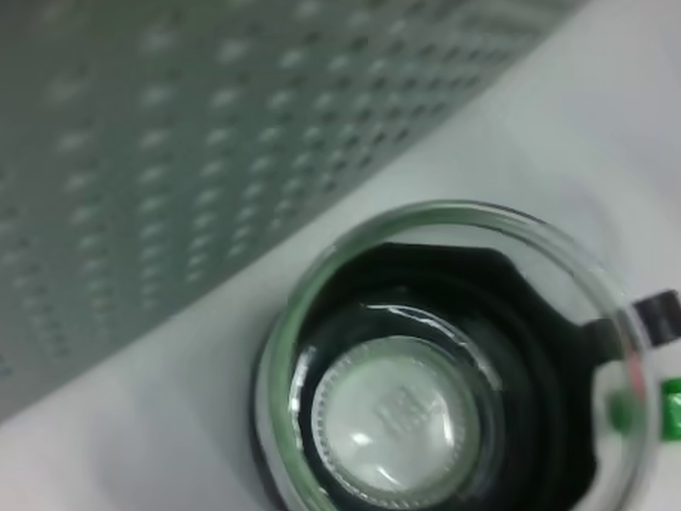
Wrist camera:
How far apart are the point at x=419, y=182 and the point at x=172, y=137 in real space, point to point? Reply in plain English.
It's about 5.0 inches.

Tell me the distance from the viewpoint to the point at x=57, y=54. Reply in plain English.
Somewhere near 3.0 inches.

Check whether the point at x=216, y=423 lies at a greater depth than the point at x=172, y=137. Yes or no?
yes

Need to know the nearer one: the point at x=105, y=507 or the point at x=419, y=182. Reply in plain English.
The point at x=105, y=507, by the look of it.

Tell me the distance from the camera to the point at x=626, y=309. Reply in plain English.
Somewhere near 7.2 inches.

